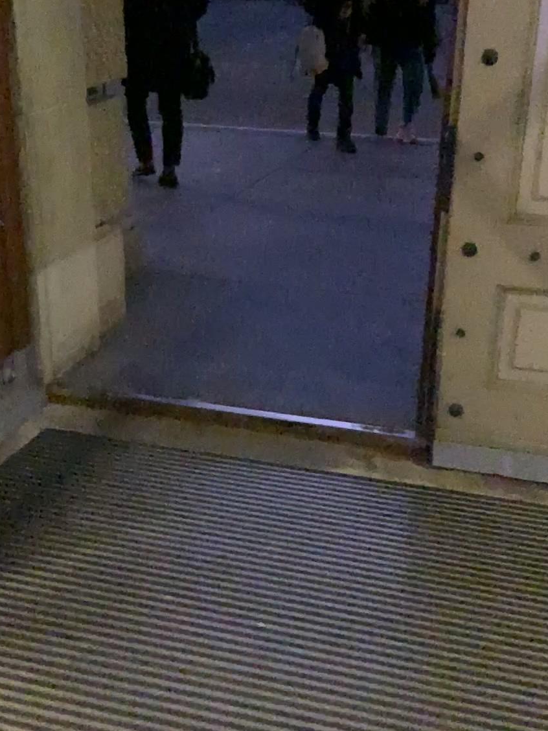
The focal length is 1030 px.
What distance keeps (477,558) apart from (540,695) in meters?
0.54

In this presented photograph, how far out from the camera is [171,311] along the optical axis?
442 cm

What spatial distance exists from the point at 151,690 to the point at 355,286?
111 inches

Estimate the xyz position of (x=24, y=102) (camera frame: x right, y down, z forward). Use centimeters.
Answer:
(-80, -84, 329)

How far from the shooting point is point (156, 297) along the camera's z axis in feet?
15.0

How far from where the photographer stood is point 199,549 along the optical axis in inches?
109

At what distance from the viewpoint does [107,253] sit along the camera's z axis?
408 cm

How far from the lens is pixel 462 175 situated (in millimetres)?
2936

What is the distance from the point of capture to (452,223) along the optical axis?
301cm

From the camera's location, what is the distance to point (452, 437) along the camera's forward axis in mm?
3239

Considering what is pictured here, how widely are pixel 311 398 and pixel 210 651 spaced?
4.45ft

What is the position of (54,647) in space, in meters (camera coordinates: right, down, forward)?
(-0.50, 0.64, 2.37)

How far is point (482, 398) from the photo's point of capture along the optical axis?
317 cm

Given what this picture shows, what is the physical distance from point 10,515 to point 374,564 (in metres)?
1.02

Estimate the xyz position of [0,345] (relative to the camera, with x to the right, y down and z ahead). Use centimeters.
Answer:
(-88, -6, 333)

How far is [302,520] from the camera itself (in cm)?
291
